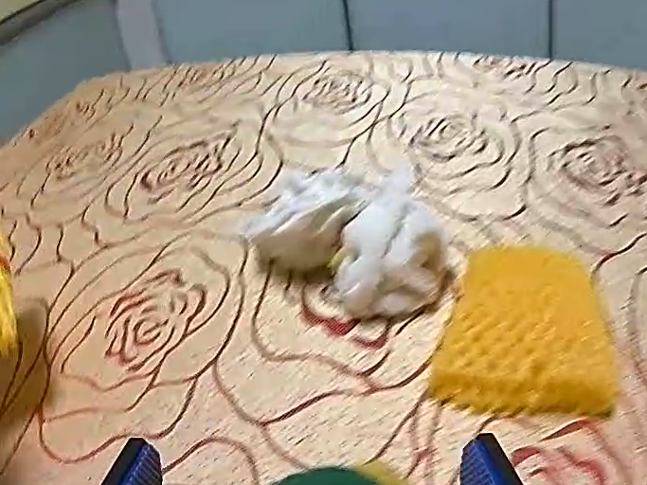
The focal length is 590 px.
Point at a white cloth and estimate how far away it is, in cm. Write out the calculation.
Location: (382, 241)
Opposite edges: (346, 172), (346, 312)
Size in the image = 312 − 172 = 140 px
Real size ≈ 5.7 cm
Distance from the camera = focal length × real size ÷ size in the image = 590 × 5.7 ÷ 140 = 24.0 cm
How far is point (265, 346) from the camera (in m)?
0.237
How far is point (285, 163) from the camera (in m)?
0.350
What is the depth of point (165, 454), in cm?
20.3
